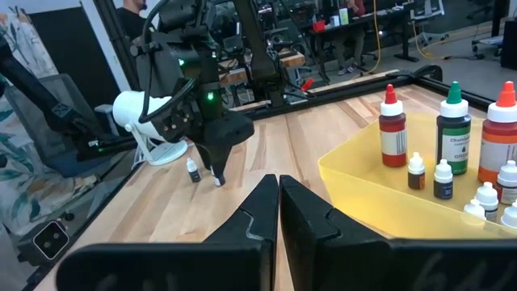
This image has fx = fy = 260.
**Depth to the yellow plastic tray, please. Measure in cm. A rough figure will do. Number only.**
27

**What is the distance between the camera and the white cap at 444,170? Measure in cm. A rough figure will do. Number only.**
29

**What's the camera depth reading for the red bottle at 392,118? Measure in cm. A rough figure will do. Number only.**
36

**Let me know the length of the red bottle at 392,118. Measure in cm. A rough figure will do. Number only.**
12

